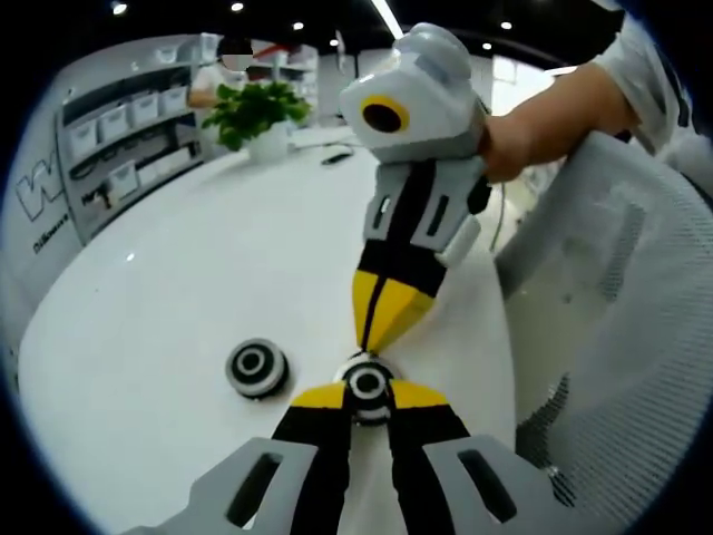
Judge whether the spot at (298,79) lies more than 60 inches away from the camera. Yes.
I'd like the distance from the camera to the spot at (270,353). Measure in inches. 5.5 inches.
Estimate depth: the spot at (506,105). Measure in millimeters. 3194 millimeters.
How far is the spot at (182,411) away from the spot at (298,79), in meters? 4.442 meters.
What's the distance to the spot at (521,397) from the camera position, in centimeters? 80.2 centimeters.
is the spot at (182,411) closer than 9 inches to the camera Yes.
